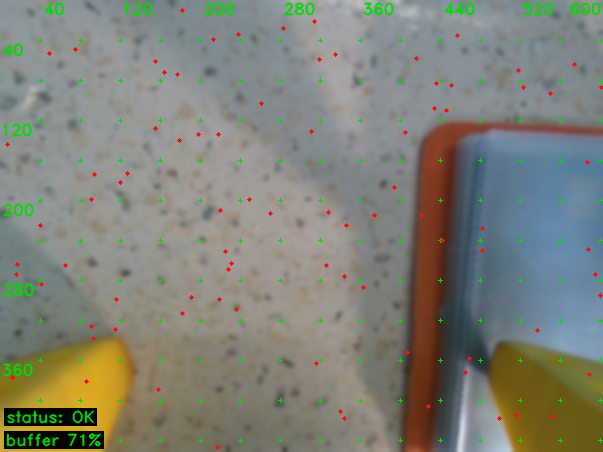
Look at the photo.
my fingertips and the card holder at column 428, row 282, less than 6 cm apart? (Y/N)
Y
